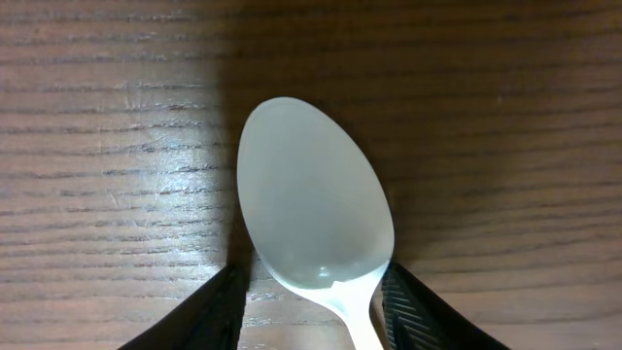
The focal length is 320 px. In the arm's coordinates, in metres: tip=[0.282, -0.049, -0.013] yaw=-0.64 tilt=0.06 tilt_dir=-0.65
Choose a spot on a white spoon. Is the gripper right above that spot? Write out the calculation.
White spoon: pixel (316, 213)
Going straight down, the gripper lands at: (307, 289)
Gap right in the image ≈ 0.003 m
Gap up in the image ≈ 0.028 m
Image right, in the arm's axes = (cos(yaw), sin(yaw)) = (cos(-0.64), sin(-0.64)) = (0.802, -0.597)
Image up, in the arm's axes = (-sin(yaw), cos(yaw)) = (0.597, 0.802)
Move = gap right × image right + gap up × image up = 0.003 × (0.802, -0.597) + 0.028 × (0.597, 0.802) = (0.019, 0.021) m
Target = tip + move = (0.282, -0.049) + (0.019, 0.021) = (0.301, -0.028) m
Length of the move = √(0.019² + 0.021²) = 0.028 m
Lined up (within 0.02 m)? 0.028 ≥ 0.02, so no
